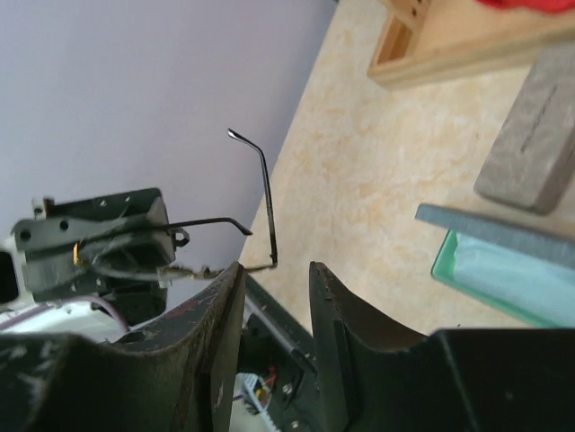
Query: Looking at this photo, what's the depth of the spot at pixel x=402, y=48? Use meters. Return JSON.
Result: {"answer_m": 0.549}
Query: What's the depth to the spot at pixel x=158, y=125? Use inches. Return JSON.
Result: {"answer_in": 29.0}
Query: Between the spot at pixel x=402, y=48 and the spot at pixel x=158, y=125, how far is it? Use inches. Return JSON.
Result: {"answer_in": 19.5}
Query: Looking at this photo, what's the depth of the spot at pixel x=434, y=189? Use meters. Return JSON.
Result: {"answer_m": 0.445}
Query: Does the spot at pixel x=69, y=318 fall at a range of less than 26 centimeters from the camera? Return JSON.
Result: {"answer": false}
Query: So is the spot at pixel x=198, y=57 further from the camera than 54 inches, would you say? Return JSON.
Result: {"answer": false}
